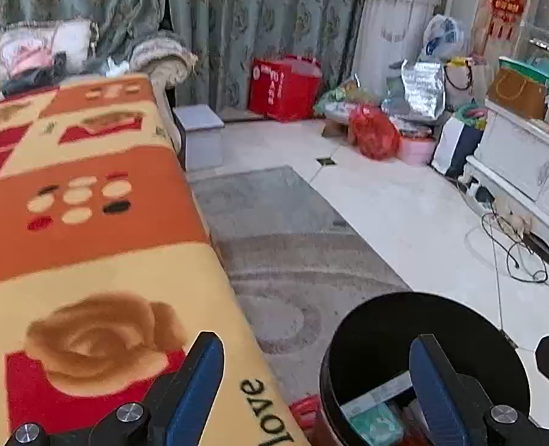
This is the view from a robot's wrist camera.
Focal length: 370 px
Of the point at (507, 207) and the point at (254, 90), the shallower in depth is the point at (507, 207).
In this image, the depth of the point at (369, 53) is roughly 6.8ft.
From the look of it, the point at (410, 76) is 5.9ft from the camera.
Measured from the camera, the farther of the point at (523, 82) and the point at (372, 302) is the point at (523, 82).
The range from the camera to the point at (208, 133) is 4.9ft.
The distance separating the point at (410, 76) and the point at (369, 53) is roughly 1.3ft.
Straight-line distance, the point at (254, 90) to the point at (372, 302): 6.6ft.
